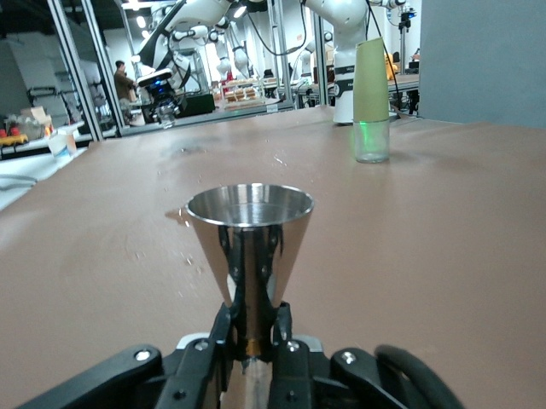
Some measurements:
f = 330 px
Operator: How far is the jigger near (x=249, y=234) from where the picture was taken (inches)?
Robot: 4.1 in, roughly.
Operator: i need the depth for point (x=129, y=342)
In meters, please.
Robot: Approximately 0.282 m.
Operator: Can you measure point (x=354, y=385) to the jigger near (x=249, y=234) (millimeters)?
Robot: About 56 mm.
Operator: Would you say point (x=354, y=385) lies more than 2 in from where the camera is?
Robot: yes
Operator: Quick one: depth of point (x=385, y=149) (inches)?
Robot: It's roughly 26.9 in from the lens.
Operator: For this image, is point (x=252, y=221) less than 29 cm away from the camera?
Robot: yes
